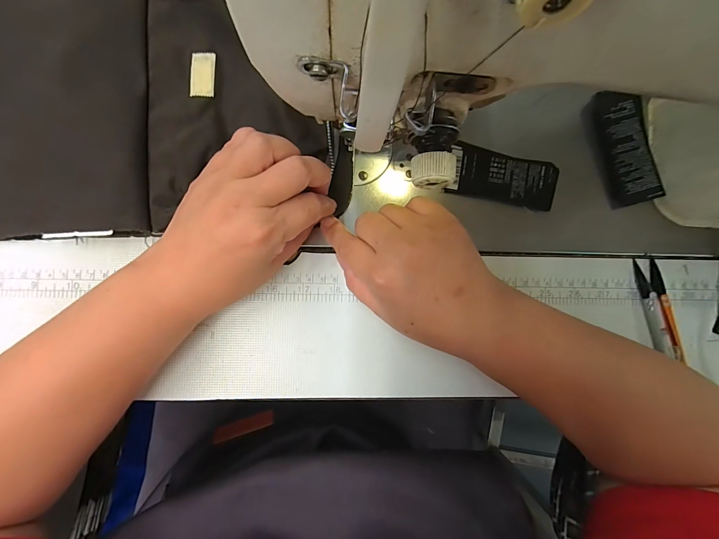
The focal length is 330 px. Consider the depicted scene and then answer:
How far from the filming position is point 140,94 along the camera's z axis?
0.258m

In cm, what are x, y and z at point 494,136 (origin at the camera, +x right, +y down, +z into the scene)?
(11.4, -11.3, 27.6)

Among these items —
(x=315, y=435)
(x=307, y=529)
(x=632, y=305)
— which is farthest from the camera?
(x=315, y=435)

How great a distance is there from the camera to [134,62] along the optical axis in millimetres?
259

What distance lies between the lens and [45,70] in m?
0.250

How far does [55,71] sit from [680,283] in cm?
53.9

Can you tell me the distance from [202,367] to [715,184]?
41.8 cm

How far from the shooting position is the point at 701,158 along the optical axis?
24.7 centimetres

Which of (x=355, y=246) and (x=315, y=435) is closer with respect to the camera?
(x=355, y=246)

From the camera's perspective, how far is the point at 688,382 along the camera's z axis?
0.737ft

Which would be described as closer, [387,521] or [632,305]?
[387,521]

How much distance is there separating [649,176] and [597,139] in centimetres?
5.2

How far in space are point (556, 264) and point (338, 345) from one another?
0.196m

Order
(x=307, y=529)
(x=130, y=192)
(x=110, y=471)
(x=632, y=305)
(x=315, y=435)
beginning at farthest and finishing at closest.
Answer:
1. (x=110, y=471)
2. (x=315, y=435)
3. (x=632, y=305)
4. (x=130, y=192)
5. (x=307, y=529)

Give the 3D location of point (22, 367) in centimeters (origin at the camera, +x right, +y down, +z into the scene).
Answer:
(-20.3, 5.9, 19.6)

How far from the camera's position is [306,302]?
266 millimetres

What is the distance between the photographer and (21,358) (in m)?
0.198

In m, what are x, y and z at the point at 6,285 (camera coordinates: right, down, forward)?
(-0.274, 0.013, 0.252)

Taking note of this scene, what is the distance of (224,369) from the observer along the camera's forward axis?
261mm

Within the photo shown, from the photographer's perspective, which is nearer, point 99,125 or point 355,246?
point 355,246

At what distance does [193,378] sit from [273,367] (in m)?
0.063

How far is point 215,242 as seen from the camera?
0.199m

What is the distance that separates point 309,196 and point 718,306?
1.147 ft
